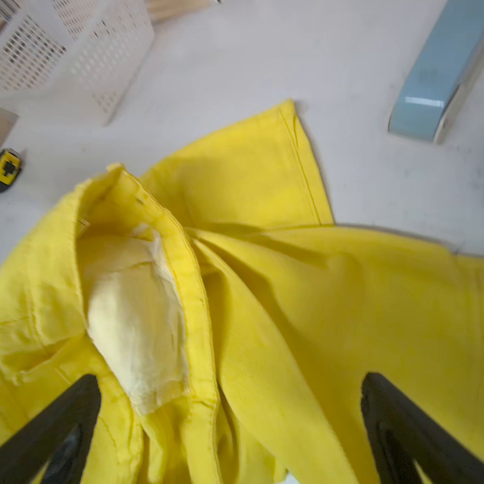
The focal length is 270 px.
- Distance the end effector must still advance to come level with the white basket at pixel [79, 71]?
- approx. 14.3 inches
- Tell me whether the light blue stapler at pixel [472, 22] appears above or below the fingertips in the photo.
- above
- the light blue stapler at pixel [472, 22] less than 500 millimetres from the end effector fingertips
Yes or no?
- yes
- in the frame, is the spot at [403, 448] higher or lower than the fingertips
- lower
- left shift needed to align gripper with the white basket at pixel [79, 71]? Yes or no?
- yes
